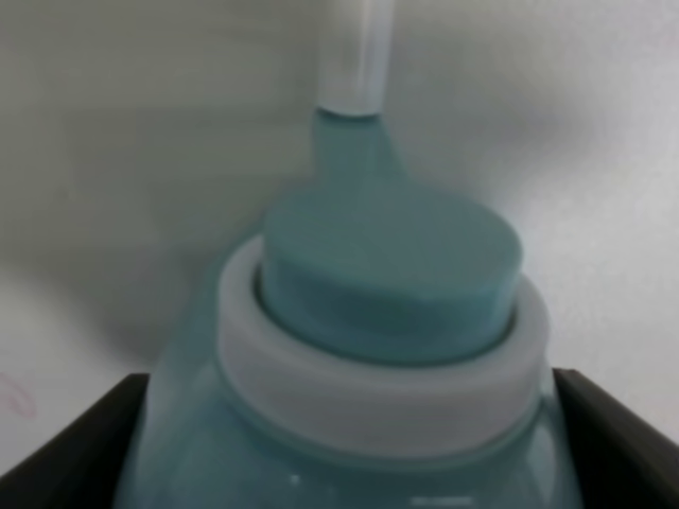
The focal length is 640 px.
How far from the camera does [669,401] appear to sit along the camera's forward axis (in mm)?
146

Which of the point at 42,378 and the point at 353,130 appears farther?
the point at 42,378

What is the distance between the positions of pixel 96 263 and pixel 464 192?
79 mm

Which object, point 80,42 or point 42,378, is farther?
point 42,378

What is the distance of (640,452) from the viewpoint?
96 mm

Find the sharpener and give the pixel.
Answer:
[383,285]

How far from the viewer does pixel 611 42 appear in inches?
4.39

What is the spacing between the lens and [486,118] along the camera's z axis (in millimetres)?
118

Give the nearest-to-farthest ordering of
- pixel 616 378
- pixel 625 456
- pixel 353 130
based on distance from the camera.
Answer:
pixel 625 456 → pixel 353 130 → pixel 616 378

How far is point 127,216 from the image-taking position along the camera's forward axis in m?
0.132

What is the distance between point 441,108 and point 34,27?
0.075 meters

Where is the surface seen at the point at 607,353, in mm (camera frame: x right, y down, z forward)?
(59, 21, 141)

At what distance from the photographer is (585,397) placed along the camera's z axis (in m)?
0.113

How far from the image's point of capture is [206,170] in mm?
126

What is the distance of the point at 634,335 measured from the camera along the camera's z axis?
139 millimetres

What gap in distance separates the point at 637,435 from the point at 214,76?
93 millimetres

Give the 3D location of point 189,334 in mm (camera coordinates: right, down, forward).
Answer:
(-34, 17, 146)

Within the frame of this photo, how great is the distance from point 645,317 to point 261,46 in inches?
3.78
